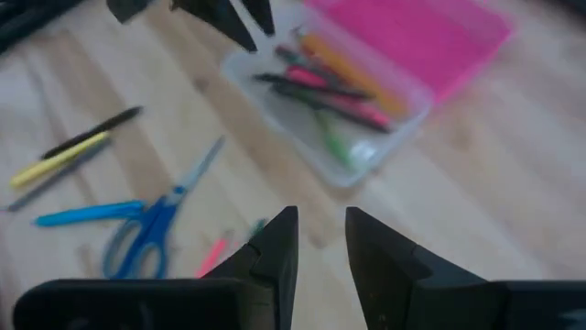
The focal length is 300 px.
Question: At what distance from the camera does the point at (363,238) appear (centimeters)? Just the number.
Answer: 8.4

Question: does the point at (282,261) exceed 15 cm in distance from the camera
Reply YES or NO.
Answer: NO

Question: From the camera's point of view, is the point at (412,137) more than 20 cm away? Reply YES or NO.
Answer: YES

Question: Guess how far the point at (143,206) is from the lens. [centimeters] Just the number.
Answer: 33.7

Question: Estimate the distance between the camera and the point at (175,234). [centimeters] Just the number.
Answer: 32.8

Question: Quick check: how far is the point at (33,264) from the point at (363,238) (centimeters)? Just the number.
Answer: 42.1

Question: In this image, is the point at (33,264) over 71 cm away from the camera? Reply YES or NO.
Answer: NO

